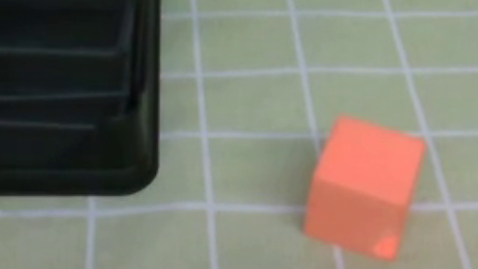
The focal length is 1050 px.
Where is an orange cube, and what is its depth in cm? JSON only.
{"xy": [365, 186], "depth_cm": 41.9}
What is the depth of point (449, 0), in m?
0.57
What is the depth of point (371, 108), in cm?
50.4
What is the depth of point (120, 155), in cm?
44.6
